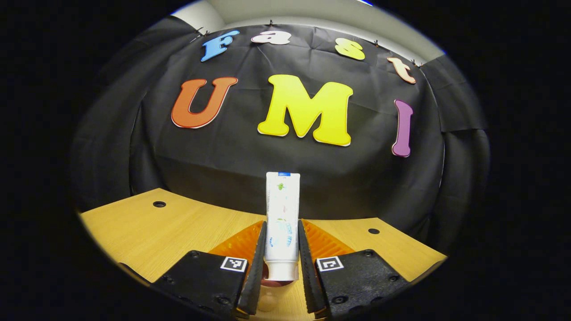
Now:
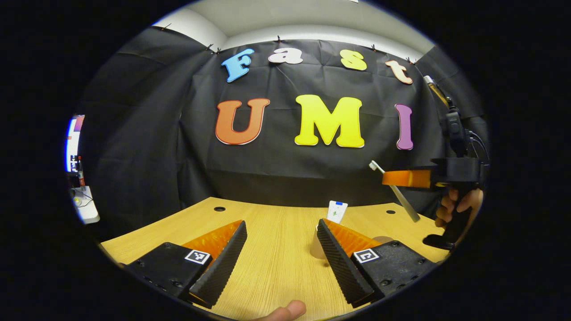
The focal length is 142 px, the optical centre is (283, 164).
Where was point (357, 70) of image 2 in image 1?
[352, 58]
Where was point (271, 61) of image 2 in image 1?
[253, 41]
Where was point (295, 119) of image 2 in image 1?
[263, 102]
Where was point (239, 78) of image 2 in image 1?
[213, 57]
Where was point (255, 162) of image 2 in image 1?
[204, 152]
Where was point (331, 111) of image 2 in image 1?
[311, 96]
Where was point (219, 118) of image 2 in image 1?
[179, 98]
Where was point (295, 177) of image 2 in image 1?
[251, 176]
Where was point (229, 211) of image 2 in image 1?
[169, 207]
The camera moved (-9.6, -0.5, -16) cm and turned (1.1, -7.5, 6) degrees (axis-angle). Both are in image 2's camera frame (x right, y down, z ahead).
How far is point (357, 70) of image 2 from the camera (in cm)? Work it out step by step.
In image 1: (352, 58)
Lens distortion: too large to triangulate
Depth by eye ≈ 61.6 cm
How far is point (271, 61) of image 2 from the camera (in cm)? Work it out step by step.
In image 1: (253, 41)
Lens distortion: too large to triangulate
Depth by eye ≈ 67.7 cm
